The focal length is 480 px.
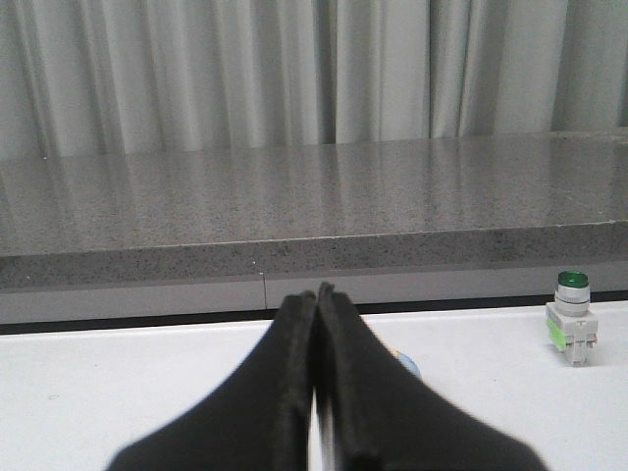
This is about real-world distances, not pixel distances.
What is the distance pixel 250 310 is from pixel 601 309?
1.259ft

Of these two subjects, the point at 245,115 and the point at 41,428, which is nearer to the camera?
the point at 41,428

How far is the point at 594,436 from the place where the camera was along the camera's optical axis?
1.167ft

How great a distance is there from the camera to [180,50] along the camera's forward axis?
103.7 cm

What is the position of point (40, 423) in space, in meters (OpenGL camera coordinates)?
(-0.231, -0.177, -0.409)

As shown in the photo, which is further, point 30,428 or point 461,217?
point 461,217

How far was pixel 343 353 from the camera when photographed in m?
0.088

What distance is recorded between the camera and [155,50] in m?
1.073

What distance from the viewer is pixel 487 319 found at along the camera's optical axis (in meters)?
0.520

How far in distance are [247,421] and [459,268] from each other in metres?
0.492

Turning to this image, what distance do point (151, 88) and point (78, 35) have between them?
7.29 inches

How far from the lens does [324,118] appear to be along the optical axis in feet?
3.623

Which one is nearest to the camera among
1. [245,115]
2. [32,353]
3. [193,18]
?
[32,353]

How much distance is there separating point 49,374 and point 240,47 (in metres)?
0.779

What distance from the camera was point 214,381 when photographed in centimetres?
44.9

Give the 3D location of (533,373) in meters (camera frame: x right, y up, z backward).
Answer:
(0.193, -0.141, -0.429)

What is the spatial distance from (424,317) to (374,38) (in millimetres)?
719

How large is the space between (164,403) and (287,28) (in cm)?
84.7

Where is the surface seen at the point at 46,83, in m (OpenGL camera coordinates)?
(-0.590, 0.286, -1.067)

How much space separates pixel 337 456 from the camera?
7.3 centimetres

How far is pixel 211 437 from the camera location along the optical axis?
62 millimetres

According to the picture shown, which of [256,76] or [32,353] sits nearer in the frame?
[32,353]

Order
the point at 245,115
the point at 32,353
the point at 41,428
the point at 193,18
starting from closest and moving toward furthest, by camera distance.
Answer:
the point at 41,428, the point at 32,353, the point at 193,18, the point at 245,115
